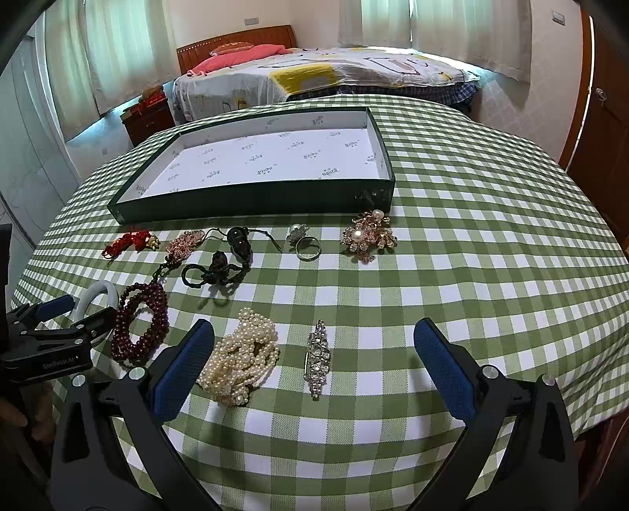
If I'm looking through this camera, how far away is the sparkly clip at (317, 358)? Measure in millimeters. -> 129
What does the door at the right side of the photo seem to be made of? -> It seems to be made of dark brown wood.
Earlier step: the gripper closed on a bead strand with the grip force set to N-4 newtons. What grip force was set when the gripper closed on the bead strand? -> N-4 newtons
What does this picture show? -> Several pieces of jewelry and an open, shallow box lie on a checkered tablecloth in a bedroom, with black gripper arms with blue pads reaching in from the near edge.
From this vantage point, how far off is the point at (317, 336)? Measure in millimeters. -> 136
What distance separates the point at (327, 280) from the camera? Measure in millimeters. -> 166
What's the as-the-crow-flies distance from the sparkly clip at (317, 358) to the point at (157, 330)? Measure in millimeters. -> 115
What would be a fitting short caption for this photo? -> Jewelry waiting to be sorted on a checkered table.
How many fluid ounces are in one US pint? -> 16 fluid ounces
